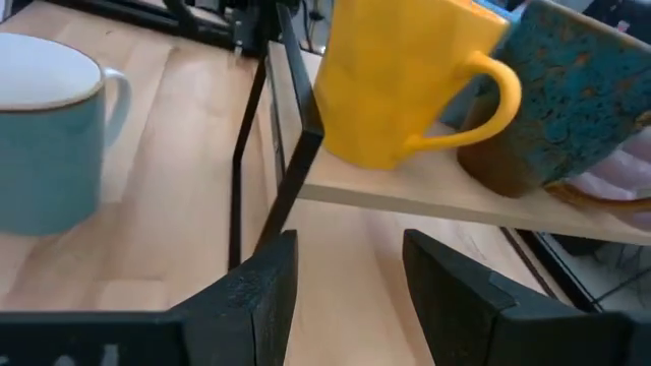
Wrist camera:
**Question:** Would cropping away the left half of the photo leave the part of the light wooden board at (x=428, y=188) in it?
**Answer:** yes

**Question:** Moving the mug at (x=55, y=133) the least distance sideways to touch a side border, which border, left or right, would it touch?
**Answer:** left

**Question:** If a tool sits on the right side of the mug at (x=55, y=133) in the camera's view and pushes it sideways, will the mug at (x=55, y=133) move away from the gripper?
**Answer:** yes

**Question:** Where would the light wooden board at (x=428, y=188) land, bottom or top, once the image is given a quarter-turn counterclockwise?
**Answer:** top

